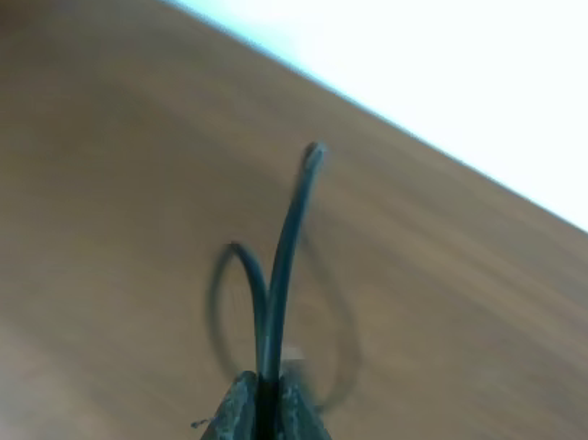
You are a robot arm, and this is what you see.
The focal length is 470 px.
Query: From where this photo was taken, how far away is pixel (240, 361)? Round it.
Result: Somewhere near 39 centimetres.
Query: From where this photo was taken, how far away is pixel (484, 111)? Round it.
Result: Somewhere near 48 centimetres.
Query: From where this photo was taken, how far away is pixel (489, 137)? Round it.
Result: Somewhere near 50 centimetres.
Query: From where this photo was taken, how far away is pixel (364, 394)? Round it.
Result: Somewhere near 39 centimetres.
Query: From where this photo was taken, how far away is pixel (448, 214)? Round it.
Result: Somewhere near 50 centimetres.
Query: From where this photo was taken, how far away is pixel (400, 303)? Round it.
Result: Somewhere near 44 centimetres.
